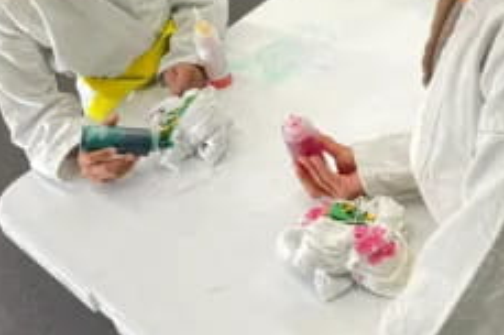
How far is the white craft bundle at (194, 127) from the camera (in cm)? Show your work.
Edges: (207, 87), (207, 164)
Physical size ~ 10.7 cm
Size in pixels = 164 - 87 = 77 px
Focal length ~ 730 px
Depth = focal length * physical size / size in pixels = 730 * 10.7 / 77 = 101.4 cm
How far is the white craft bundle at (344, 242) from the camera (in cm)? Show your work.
Edges: (277, 248), (410, 248)
Physical size ~ 14.0 cm
Size in pixels = 410 - 277 = 133 px
Depth = focal length * physical size / size in pixels = 730 * 14.0 / 133 = 76.8 cm
